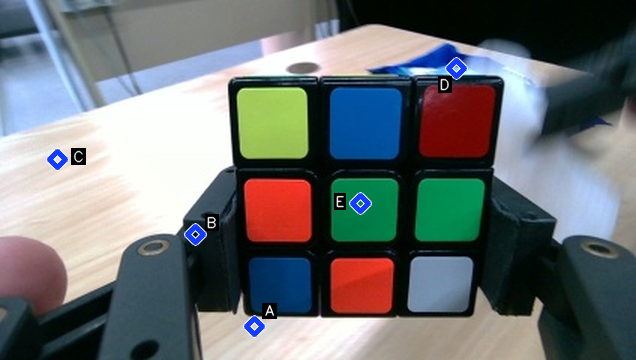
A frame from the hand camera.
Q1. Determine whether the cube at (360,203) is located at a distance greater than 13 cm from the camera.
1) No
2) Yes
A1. 1

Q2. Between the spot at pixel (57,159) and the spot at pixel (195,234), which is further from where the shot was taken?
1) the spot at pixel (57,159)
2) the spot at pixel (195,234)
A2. 1

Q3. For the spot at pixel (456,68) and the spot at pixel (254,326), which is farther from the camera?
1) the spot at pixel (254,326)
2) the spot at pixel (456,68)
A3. 2

